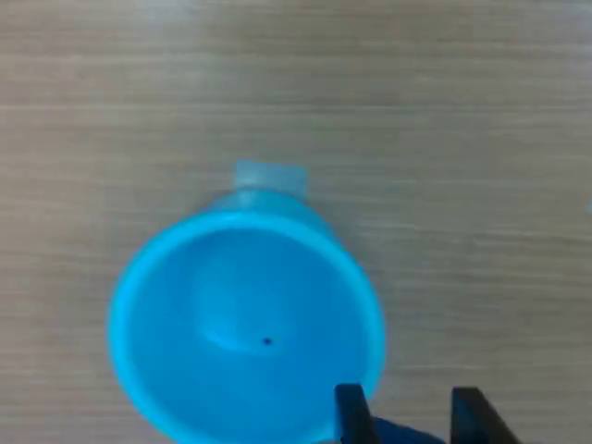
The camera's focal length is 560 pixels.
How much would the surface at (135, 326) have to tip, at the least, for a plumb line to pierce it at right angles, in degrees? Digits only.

73

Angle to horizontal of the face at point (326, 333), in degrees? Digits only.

75

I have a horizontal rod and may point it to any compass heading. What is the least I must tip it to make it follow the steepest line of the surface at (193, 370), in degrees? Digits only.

88

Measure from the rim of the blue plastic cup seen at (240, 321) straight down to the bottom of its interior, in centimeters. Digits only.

6.9

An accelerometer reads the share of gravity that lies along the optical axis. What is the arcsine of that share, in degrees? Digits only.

74

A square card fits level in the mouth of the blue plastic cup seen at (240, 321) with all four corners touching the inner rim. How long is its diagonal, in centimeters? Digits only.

9.0

